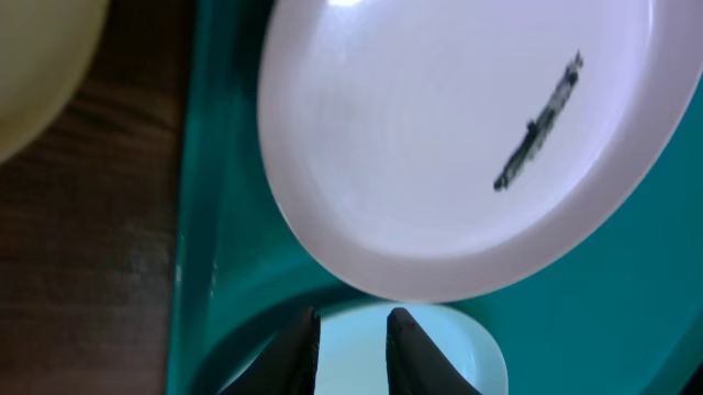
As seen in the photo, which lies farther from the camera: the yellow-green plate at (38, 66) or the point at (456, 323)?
The point at (456, 323).
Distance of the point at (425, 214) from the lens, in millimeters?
173 millimeters.
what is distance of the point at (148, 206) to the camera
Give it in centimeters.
14.3 centimeters.
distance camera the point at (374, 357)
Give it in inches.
7.9 inches.
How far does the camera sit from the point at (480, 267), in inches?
7.4 inches.
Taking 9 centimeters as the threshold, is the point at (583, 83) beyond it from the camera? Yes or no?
Yes.
